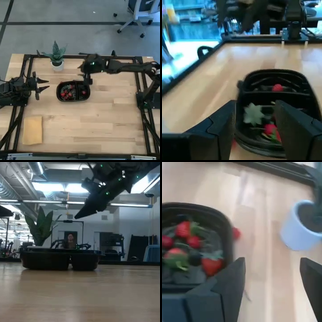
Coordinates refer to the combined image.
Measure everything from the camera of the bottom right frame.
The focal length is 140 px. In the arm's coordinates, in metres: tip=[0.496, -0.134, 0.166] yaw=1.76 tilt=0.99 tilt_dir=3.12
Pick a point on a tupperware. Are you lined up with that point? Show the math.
Tupperware: pixel (227, 232)
Going straight down, the gripper lands at: (231, 306)
Offset right in the picture ≈ -0.028 m
Offset up in the picture ≈ 0.111 m
Picture right, in the arm's axes = (cos(yaw), sin(yaw)) = (cos(1.76), sin(1.76)) = (-0.188, 0.982)
Picture up, in the arm's axes = (-sin(yaw), cos(yaw)) = (-0.982, -0.188)
Move = offset right · picture right + offset up · picture up = -0.028 · (-0.188, 0.982) + 0.111 · (-0.982, -0.188) = (-0.104, -0.048) m
New position = tip + move = (0.496, -0.134) + (-0.104, -0.048) = (0.392, -0.182) m
Distance to move = √((-0.104)² + (-0.048)²) = 0.115 m
Lined up (within 0.02 m)? 0.115 ≥ 0.02, so no
